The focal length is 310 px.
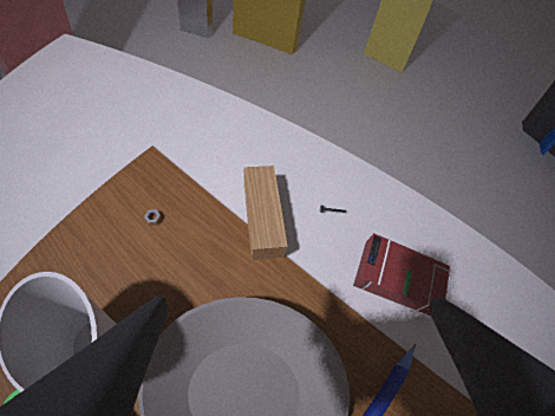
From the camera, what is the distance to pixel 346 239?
0.274 m

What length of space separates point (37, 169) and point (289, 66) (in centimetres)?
164.3

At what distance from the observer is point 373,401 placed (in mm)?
195

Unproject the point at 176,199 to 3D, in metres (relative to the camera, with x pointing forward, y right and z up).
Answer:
(0.274, -0.093, 0.009)

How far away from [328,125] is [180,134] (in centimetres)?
122.6

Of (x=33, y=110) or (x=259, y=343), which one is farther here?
(x=33, y=110)

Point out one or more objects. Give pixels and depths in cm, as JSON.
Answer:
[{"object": "block", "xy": [263, 213], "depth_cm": 25.0}, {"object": "nut", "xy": [151, 214], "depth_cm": 26.0}, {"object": "cup", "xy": [45, 326], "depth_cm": 16.2}, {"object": "plate", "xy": [245, 394], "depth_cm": 19.4}, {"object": "bolt", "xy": [331, 209], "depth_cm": 28.3}, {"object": "box", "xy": [400, 274], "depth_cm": 23.9}]

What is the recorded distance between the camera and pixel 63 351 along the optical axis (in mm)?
175

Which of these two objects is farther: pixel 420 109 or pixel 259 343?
pixel 420 109

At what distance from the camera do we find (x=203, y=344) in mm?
205

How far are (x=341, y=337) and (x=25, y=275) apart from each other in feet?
0.957

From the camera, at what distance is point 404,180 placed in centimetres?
133.0

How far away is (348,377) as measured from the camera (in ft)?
0.691

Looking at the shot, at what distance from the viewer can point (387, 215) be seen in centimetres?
29.3

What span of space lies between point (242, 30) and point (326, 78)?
26.15 inches

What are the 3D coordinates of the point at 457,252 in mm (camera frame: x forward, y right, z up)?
(281, 188, -45)

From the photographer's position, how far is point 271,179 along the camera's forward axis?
0.878ft
